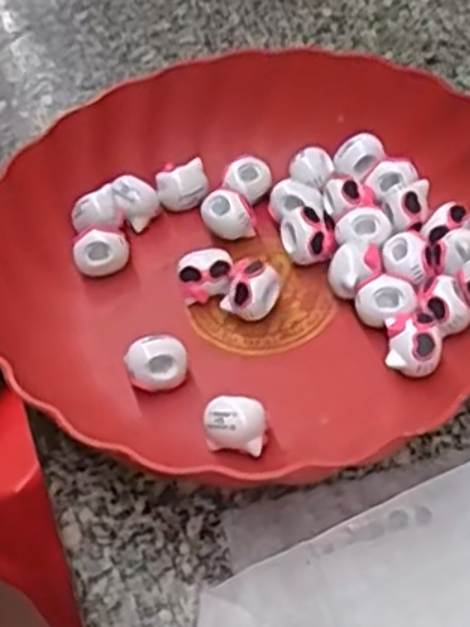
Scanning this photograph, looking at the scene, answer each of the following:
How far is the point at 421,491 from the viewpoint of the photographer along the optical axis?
1.093ft

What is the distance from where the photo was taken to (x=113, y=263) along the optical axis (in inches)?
17.02

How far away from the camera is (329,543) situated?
0.32m

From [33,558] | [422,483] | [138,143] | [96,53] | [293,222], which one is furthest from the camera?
[33,558]

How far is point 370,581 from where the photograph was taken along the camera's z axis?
0.31 metres

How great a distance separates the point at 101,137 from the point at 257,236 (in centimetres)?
10.0

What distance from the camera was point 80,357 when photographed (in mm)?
405

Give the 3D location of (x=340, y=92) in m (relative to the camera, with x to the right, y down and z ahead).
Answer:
(0.055, -0.115, 0.470)

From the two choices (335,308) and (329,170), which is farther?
(329,170)

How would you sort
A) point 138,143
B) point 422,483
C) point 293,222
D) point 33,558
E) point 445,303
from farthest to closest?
point 33,558 > point 138,143 > point 293,222 > point 445,303 > point 422,483

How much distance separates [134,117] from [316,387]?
19.1 cm

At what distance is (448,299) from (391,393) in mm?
47

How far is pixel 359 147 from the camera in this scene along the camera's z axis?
1.487ft

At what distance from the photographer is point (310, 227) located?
0.42 m

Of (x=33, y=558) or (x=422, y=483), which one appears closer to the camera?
(x=422, y=483)

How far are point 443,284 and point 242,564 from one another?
14.8 centimetres

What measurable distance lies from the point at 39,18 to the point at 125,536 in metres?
0.43

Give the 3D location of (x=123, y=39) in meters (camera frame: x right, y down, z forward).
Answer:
(-0.074, -0.183, 0.614)

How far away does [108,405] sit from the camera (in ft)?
1.27

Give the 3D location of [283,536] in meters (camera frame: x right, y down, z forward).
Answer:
(0.018, 0.084, 0.330)

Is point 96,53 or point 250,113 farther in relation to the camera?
point 96,53

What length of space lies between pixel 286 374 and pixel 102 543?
10.5 centimetres

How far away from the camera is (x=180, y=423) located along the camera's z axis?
378 mm
